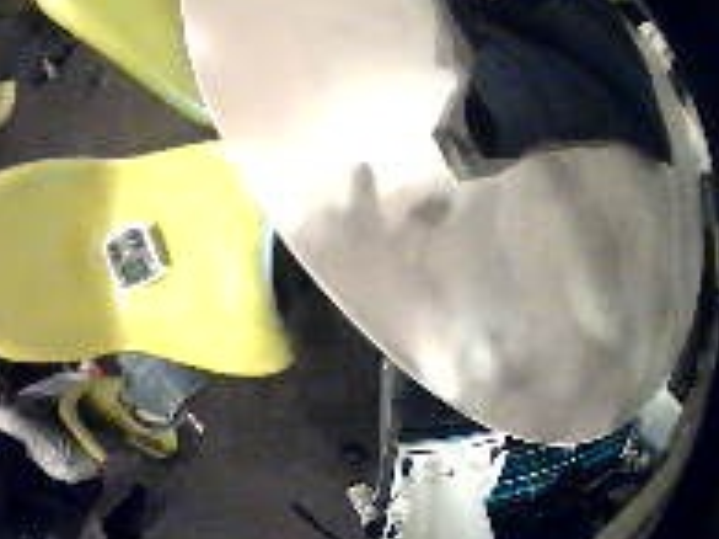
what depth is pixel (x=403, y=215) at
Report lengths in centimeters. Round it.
Close to 20 cm.

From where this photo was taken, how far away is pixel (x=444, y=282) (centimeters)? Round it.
Somewhere near 21 cm.

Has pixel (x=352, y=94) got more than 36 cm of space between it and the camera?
No

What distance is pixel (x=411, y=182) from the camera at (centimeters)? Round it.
Roughly 20 cm.

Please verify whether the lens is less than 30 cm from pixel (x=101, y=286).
No

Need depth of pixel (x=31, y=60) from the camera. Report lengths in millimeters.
I'd estimate 638 mm.

